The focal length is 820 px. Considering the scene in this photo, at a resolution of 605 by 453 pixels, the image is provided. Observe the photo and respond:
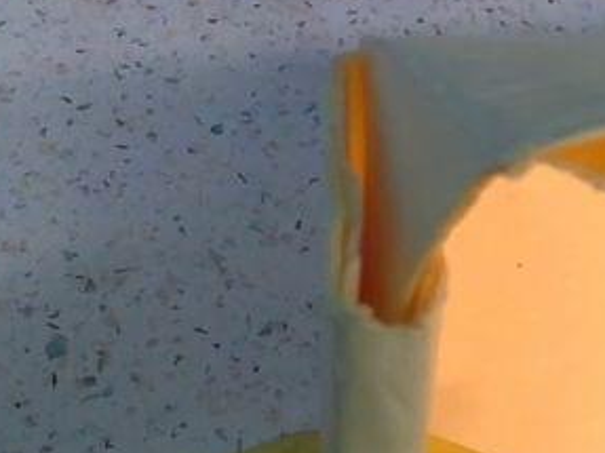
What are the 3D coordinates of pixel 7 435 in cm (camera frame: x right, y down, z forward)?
(-5.6, 4.0, 16.2)

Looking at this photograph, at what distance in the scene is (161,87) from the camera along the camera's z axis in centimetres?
20.2

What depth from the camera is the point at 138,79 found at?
0.665ft

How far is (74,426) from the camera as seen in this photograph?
16.4 centimetres

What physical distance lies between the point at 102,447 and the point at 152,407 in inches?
0.47

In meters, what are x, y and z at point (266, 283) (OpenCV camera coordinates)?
(-0.008, 0.012, 0.183)

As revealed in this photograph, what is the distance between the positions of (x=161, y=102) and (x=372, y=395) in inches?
6.33

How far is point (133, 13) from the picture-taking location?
0.694 feet

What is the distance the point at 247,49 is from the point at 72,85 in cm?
4.5

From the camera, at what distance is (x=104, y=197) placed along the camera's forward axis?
187 millimetres

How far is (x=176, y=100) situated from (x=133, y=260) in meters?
0.044

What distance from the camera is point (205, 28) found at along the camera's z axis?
21.2 cm

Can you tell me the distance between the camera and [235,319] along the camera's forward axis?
0.178 m

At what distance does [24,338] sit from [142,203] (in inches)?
1.51

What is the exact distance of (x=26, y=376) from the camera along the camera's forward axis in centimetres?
16.7

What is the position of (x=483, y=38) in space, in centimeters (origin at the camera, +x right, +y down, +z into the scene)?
(5.0, -5.2, 22.1)

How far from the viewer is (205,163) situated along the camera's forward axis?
0.638ft
